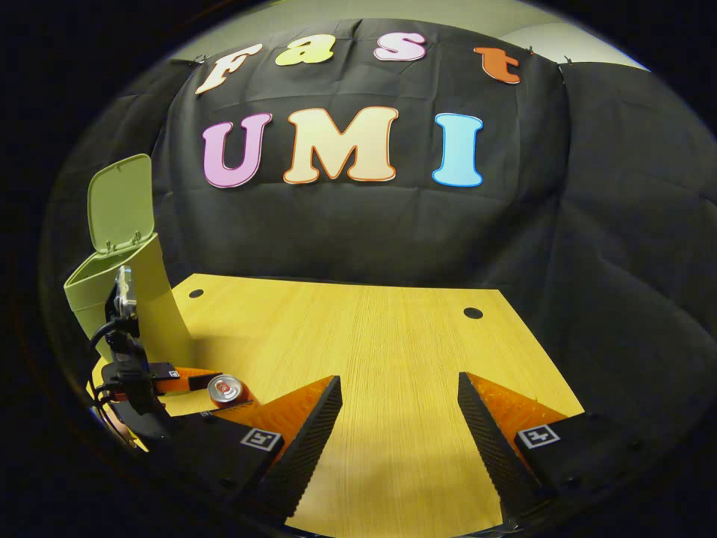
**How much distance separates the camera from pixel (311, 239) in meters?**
0.779

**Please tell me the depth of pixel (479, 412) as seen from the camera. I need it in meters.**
0.089

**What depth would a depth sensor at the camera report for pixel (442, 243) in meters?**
0.750

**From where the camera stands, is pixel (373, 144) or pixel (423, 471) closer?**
pixel (423, 471)

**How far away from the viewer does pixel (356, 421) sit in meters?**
0.300

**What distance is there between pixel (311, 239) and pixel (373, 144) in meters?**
0.387

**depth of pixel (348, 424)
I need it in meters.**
0.294

